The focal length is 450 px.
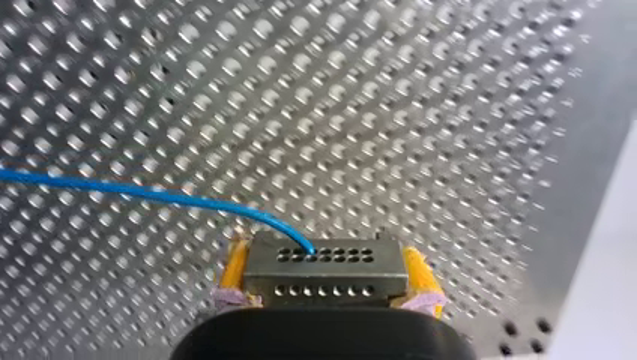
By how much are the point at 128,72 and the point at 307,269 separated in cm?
19.6

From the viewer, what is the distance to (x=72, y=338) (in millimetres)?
376

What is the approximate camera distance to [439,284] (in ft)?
1.201

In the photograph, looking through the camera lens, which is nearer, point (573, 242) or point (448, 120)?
point (448, 120)

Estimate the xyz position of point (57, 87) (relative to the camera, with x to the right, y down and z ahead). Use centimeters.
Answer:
(-15.0, -6.0, 25.9)

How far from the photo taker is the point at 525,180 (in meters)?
0.314

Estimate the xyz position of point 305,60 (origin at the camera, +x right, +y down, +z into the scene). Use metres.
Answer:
(-0.008, -0.076, 0.259)

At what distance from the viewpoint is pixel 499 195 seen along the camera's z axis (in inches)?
12.61

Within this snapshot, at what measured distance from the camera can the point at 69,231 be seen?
0.316m

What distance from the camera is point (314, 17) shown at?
0.807 ft

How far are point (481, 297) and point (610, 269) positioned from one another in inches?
4.17

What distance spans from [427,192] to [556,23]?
0.128 meters

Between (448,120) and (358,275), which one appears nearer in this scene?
(358,275)

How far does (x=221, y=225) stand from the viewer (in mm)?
320

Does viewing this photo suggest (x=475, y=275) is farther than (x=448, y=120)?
Yes

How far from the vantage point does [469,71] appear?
0.268 metres

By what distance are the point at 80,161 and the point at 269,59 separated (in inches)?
5.40

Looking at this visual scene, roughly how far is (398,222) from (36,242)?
10.10 inches

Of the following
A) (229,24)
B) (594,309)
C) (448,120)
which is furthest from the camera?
(594,309)

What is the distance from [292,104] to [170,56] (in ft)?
0.239

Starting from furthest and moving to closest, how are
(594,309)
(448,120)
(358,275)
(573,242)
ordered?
(594,309)
(573,242)
(448,120)
(358,275)

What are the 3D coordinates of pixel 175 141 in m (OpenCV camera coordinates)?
(-0.090, -0.032, 0.282)

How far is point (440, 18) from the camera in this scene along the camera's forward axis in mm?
250
